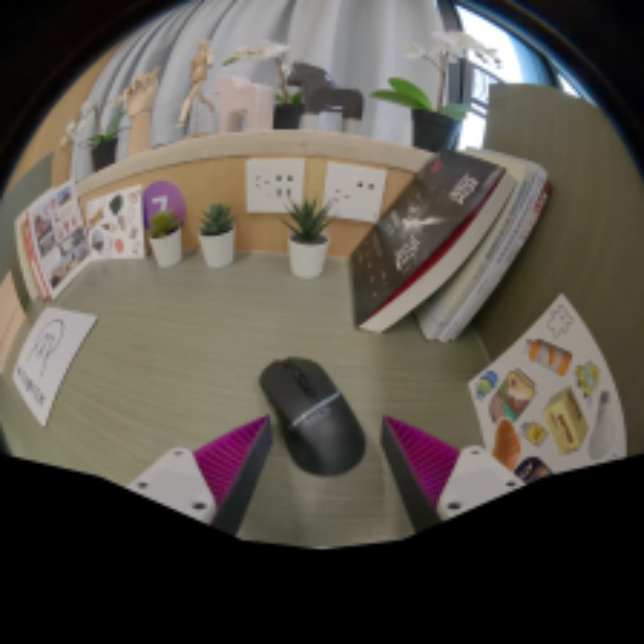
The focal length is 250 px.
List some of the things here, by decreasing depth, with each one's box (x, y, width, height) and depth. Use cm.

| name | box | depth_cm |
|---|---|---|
| small potted succulent | [198, 204, 38, 63] | 34.3 |
| white power outlet | [325, 161, 63, 60] | 32.9 |
| small potted succulent | [150, 210, 31, 57] | 32.9 |
| white power outlet | [247, 158, 58, 55] | 32.2 |
| small potted succulent | [282, 198, 52, 81] | 31.9 |
| white book | [414, 150, 132, 189] | 27.2 |
| black hardcover book | [351, 150, 155, 175] | 25.0 |
| white book | [440, 181, 112, 161] | 23.3 |
| black computer mouse | [259, 356, 106, 118] | 16.5 |

